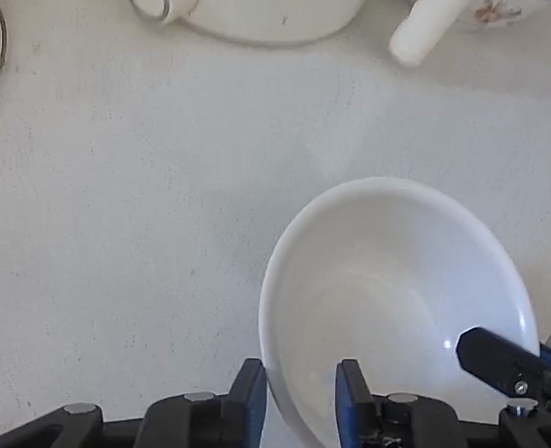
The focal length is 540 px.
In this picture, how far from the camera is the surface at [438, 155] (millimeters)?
about 322 millimeters
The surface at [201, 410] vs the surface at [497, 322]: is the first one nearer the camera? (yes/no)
yes
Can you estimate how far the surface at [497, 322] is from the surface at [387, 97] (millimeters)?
about 175 millimeters
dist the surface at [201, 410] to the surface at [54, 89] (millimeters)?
about 228 millimeters
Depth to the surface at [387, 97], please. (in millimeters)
about 331 millimeters
